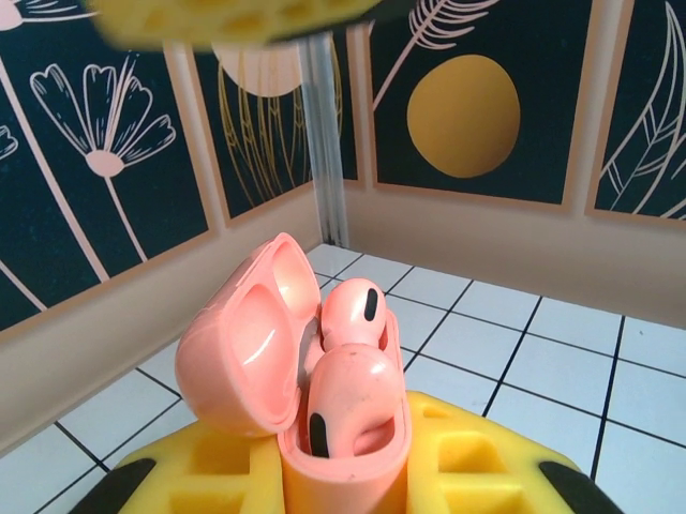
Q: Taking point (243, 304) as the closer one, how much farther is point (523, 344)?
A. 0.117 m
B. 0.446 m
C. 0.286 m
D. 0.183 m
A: B
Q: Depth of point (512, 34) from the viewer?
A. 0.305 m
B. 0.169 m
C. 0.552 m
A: C
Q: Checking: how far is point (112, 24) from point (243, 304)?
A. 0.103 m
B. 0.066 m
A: B
